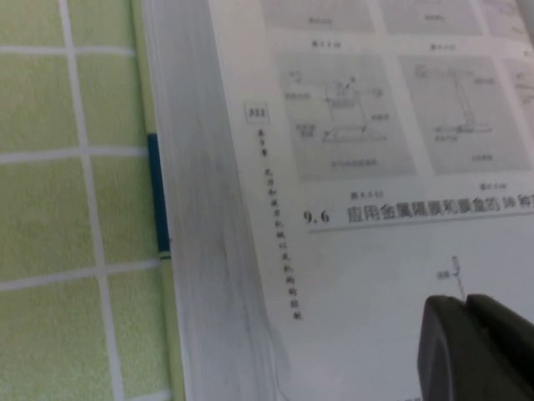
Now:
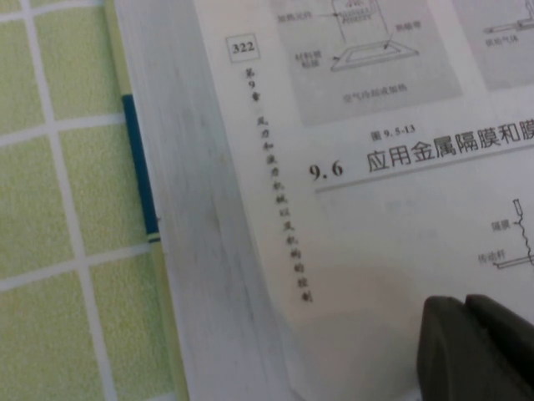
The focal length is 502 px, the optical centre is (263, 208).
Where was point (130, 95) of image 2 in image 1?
[155, 134]
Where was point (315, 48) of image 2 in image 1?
[312, 123]
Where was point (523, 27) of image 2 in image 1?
[461, 130]
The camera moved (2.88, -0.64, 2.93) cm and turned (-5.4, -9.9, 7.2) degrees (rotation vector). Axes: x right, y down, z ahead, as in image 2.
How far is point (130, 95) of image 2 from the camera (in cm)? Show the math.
In image 1: (155, 134)
Lens distortion: small
With the camera's turn undone = (155, 134) rotated by (5.4, 9.9, -7.2) degrees = (231, 96)
Shift in x = 231 - 130 = 101 px
Pixels from centre = 231 - 263 = -32 px
Depth = (focal length * move right - pixels from centre * move ahead) / shift = (502 * 2.88 - (-32) * 2.93) / 101 = (1445.76 - (-93.76)) / 101 = 1539.52 / 101 = 15.2 cm
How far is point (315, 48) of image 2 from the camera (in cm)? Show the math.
In image 1: (312, 123)
Lens distortion: small
With the camera's turn undone = (312, 123) rotated by (5.4, 9.9, -7.2) degrees = (389, 58)
Shift in x = 389 - 315 = 74 px
Pixels from centre = 389 - 263 = 126 px
Depth = (focal length * move right - pixels from centre * move ahead) / shift = (502 * 2.88 - 126 * 2.93) / 74 = (1445.76 - 369.18) / 74 = 1076.58 / 74 = 14.5 cm
